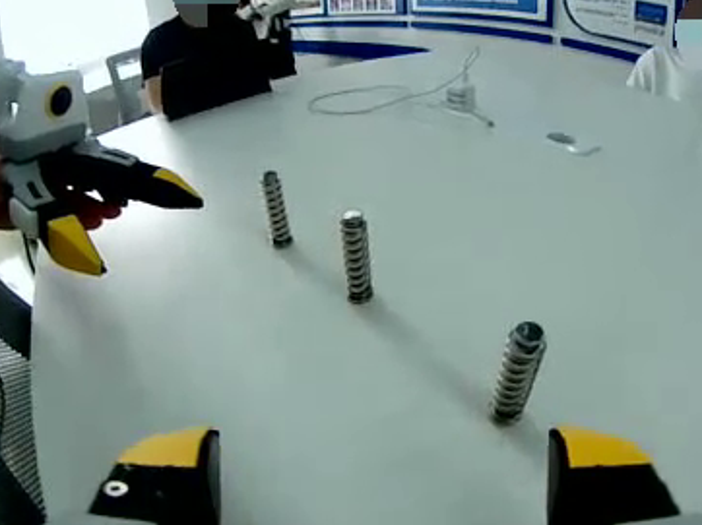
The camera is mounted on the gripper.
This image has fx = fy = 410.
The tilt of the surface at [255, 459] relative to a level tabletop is 0°.
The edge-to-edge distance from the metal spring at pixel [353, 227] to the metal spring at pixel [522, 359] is 102 mm.
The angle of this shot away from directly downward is 54°.
